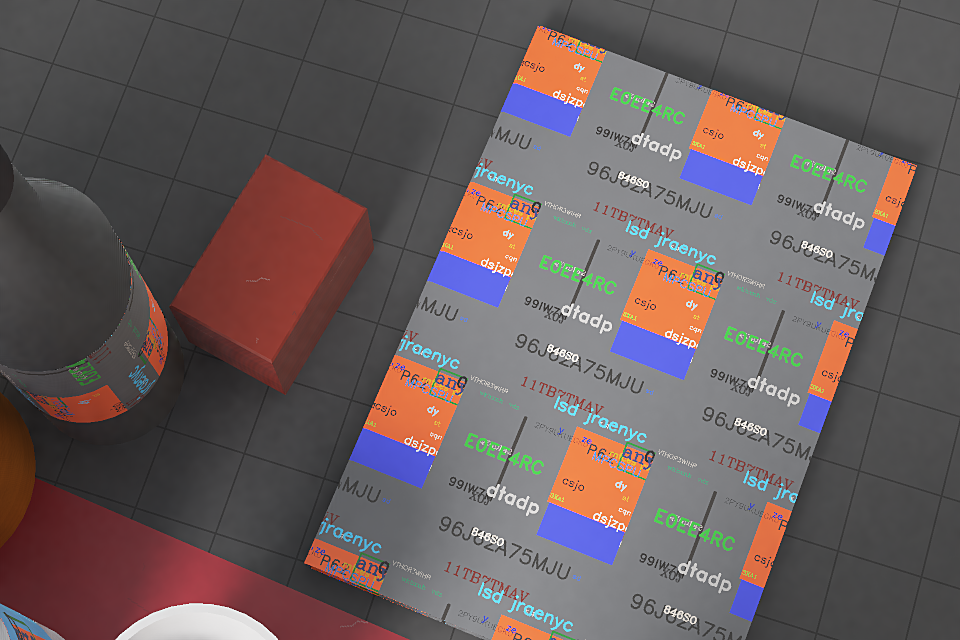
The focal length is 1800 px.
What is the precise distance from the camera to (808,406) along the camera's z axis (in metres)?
0.704

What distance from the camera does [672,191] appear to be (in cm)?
72.8

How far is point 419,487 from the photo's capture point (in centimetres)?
69.4

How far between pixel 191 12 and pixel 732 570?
0.323 m

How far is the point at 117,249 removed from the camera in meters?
0.587

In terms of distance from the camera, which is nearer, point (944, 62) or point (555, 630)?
point (555, 630)

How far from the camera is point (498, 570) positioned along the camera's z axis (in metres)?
0.686

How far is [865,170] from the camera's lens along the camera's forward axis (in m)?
0.731

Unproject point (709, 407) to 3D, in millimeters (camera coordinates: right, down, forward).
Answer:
(90, 34, 703)

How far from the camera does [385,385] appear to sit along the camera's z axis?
0.706 meters

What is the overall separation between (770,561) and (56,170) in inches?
12.93

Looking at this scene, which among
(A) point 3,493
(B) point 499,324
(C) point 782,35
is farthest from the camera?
(C) point 782,35

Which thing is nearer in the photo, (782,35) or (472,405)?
(472,405)

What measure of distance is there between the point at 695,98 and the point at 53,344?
295 millimetres

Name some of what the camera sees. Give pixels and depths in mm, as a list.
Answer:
- block [274, 274]: 676 mm

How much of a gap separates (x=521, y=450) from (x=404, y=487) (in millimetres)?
47

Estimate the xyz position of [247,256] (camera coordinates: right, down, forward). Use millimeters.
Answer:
(-87, -24, 678)

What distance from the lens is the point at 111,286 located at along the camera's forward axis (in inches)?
22.91
